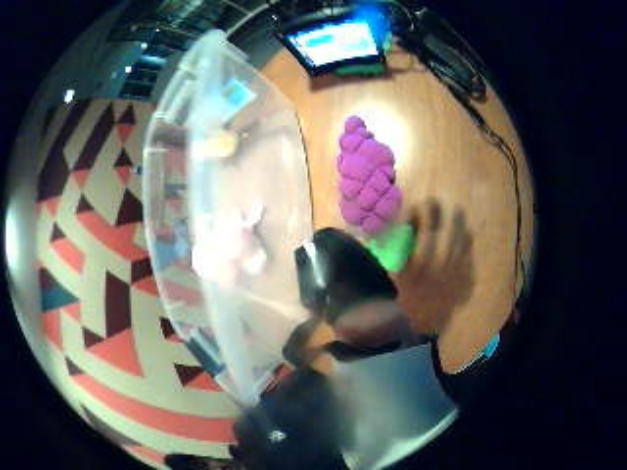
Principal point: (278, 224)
Prompt: Can you tell me which is farther away, point x=179, y=345 or point x=336, y=93? Tell me briefly.
Response: I think point x=179, y=345.

Prompt: Find the depth of point x=161, y=220. Tell me briefly.
Response: Its depth is about 11.1 inches.

Prompt: Ranking point x=345, y=104 and point x=169, y=339 by distance from the camera, which comes out farther? Tell me briefly.
Response: point x=169, y=339

